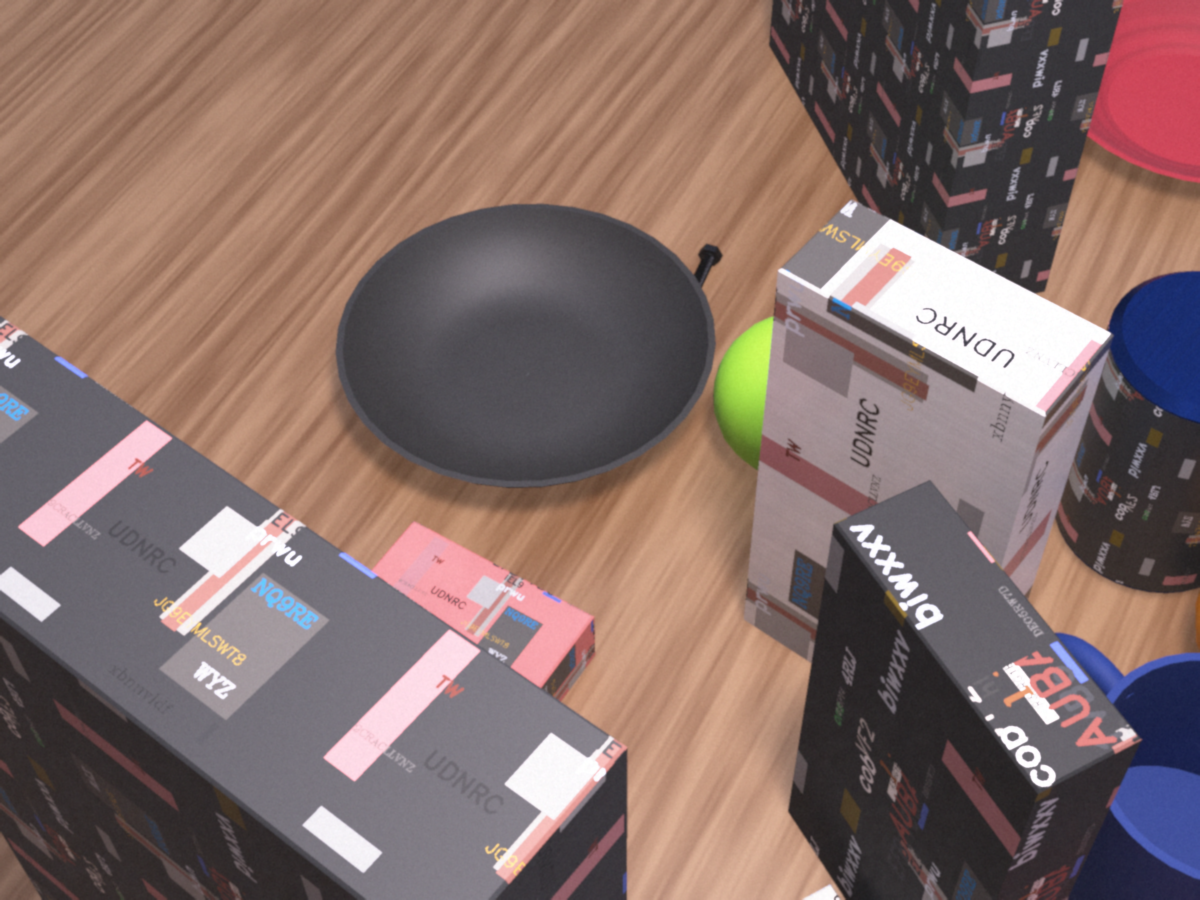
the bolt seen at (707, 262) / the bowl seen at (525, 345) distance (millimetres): 93
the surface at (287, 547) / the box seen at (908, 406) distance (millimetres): 228
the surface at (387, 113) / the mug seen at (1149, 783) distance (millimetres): 475
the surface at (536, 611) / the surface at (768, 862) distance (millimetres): 123
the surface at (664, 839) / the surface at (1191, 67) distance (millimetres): 492
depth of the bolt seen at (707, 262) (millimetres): 794
